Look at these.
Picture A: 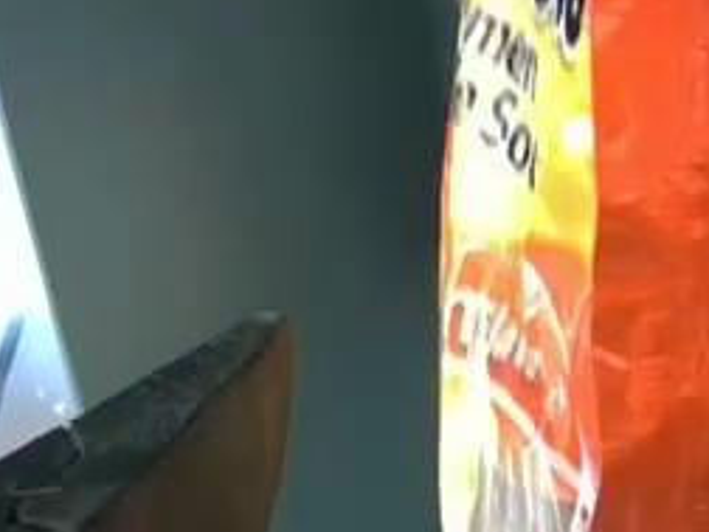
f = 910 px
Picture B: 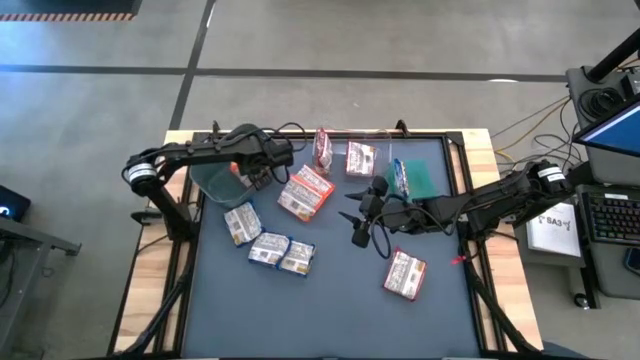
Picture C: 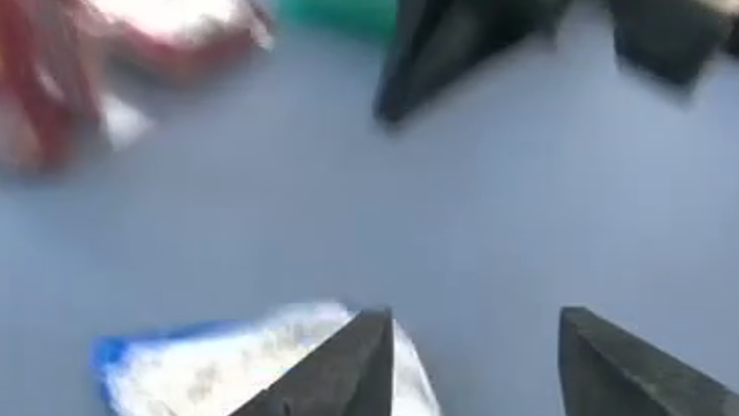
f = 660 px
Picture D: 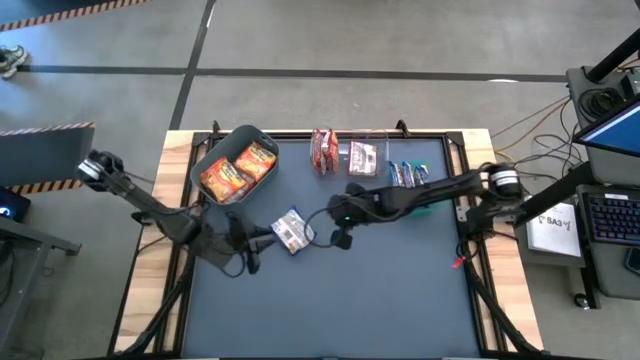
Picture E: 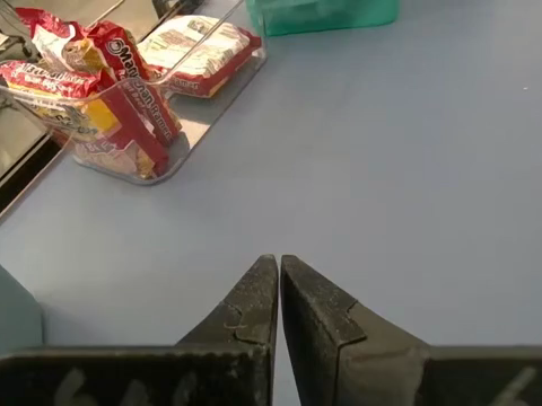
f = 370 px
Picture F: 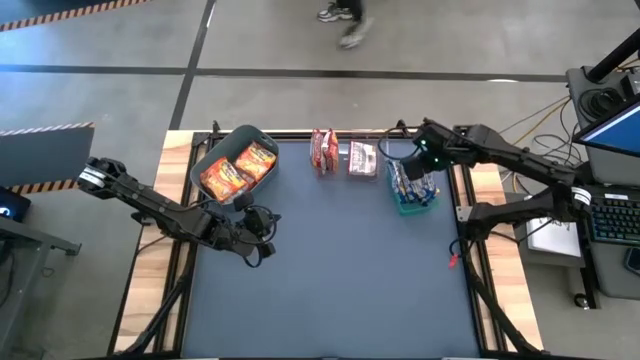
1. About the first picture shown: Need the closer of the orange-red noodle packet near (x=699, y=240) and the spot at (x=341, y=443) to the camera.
I'd say the orange-red noodle packet near (x=699, y=240).
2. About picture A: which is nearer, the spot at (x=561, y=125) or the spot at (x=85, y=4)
The spot at (x=561, y=125) is in front.
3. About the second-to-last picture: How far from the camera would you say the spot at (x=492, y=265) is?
About 23.1 cm from the camera.
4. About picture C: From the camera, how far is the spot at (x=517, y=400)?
That's 29.6 cm.
